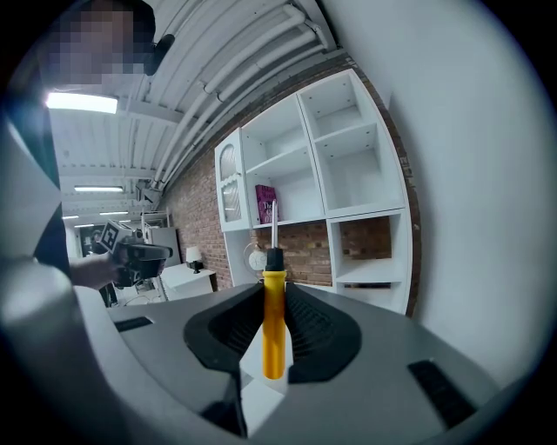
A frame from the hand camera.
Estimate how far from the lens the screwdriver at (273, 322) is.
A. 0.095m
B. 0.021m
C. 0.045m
A
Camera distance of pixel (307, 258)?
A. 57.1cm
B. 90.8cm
B
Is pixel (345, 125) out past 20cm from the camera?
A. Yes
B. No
A
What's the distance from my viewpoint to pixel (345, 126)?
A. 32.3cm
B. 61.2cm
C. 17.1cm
B
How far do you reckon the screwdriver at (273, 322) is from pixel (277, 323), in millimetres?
3mm
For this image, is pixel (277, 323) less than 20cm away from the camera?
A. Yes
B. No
A
